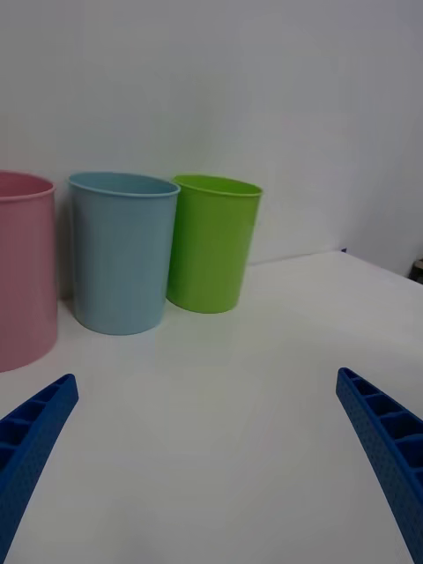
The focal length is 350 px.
Checking the pink bin at [22, 263] against the spot at pixel [341, 317], the farther from the camera turns out to be the spot at pixel [341, 317].
Out of the light blue bin at [122, 251] and the lime green bin at [214, 242], closest to the camera is the light blue bin.
The camera's distance to the spot at pixel [33, 132] comes out to 48 cm.
